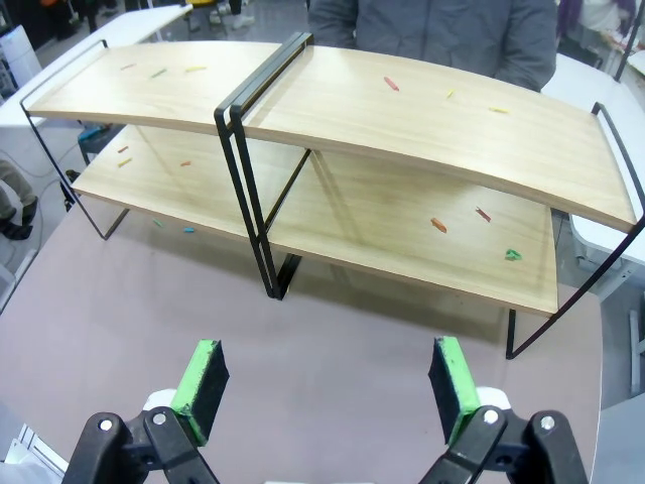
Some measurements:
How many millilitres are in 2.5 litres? 2500 millilitres
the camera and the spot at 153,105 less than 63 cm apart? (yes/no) yes
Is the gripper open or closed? The gripper is open.
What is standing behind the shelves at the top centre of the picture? A person in a dark jacket
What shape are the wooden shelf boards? Roughly rectangular
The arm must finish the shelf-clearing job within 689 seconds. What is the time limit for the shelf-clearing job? 689 seconds
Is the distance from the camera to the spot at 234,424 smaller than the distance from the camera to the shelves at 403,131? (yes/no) no
